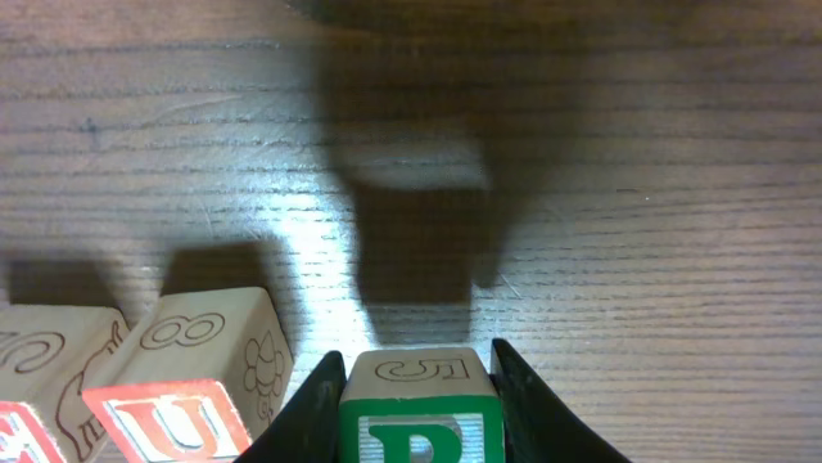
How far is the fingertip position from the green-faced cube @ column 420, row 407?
It's 2 cm.
